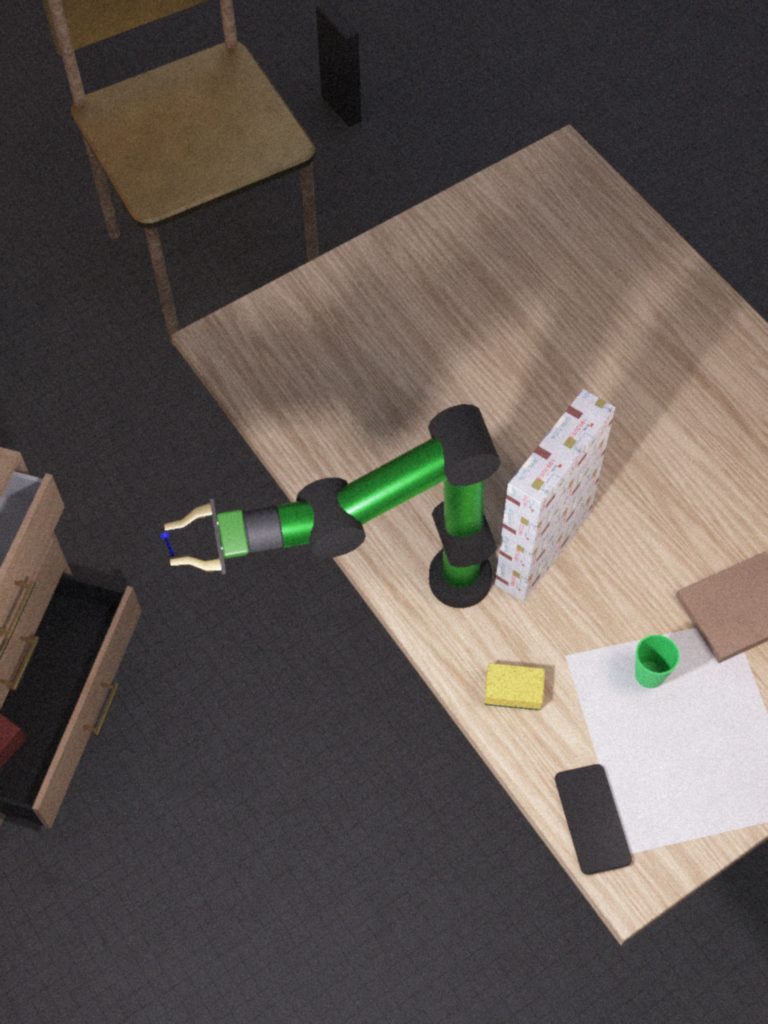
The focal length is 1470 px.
the cup at pixel column 655, row 660 camera depth:
225 cm
front-most of point column 596, row 3, the phone at pixel column 592, row 819:
The phone at pixel column 592, row 819
further back: point column 433, row 562 or point column 205, row 522:
Point column 205, row 522
measured depth of point column 522, row 580:
226 cm
